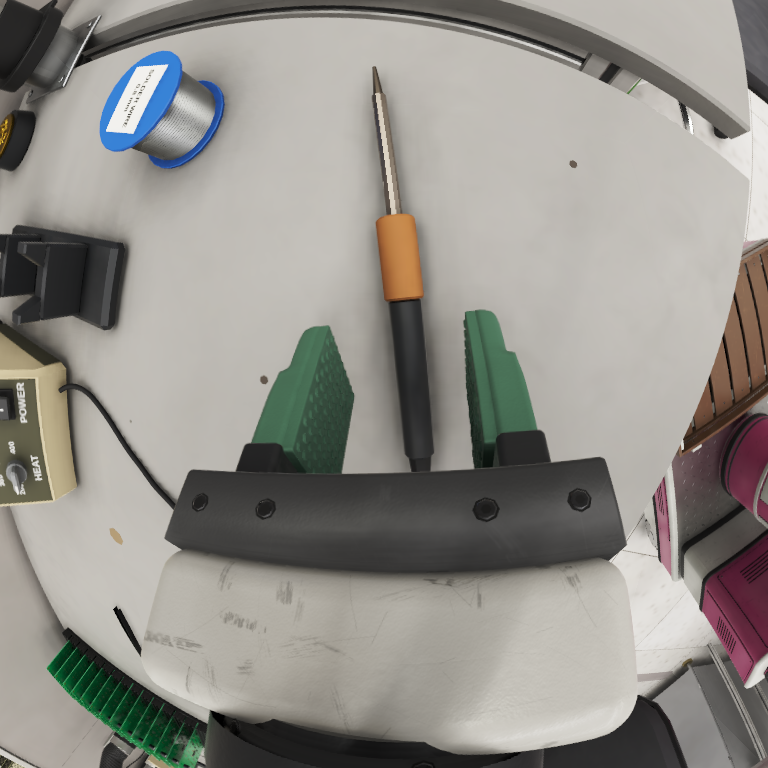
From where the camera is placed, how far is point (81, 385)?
218 millimetres

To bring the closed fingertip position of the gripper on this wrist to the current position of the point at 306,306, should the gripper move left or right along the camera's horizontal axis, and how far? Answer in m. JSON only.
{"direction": "left", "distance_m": 0.046}

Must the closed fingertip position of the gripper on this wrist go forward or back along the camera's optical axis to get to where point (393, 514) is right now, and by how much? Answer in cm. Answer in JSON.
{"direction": "back", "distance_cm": 6.9}

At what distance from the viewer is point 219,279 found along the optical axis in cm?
17.8

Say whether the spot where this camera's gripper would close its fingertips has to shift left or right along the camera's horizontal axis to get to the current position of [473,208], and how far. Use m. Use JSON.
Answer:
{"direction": "right", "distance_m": 0.035}

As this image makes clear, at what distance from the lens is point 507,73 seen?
127 millimetres

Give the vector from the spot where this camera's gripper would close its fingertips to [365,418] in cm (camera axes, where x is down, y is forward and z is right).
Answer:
(2.7, 5.3, -1.7)

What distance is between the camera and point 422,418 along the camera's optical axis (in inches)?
6.41

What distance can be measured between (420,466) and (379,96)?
0.182 meters

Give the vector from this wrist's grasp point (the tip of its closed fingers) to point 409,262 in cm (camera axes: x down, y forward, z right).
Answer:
(-4.2, 1.5, 0.4)

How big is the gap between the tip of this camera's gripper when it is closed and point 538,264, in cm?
8.4

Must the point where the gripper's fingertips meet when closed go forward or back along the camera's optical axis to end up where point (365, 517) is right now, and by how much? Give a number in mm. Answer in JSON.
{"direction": "back", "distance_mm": 68}

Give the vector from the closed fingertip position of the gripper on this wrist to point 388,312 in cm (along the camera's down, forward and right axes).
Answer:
(-2.5, 3.8, -0.5)

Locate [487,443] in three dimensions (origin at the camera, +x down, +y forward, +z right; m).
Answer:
(0.013, 0.078, 0.023)

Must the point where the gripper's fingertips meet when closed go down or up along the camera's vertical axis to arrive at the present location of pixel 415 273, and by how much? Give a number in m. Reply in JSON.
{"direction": "up", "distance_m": 0.038}

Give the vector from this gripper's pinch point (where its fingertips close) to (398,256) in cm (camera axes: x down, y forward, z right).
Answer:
(-4.5, 1.4, -0.1)

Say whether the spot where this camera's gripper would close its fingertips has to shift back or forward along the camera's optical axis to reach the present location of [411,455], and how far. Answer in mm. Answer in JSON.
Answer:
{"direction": "forward", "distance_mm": 37}

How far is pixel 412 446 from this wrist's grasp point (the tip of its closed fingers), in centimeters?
5.3
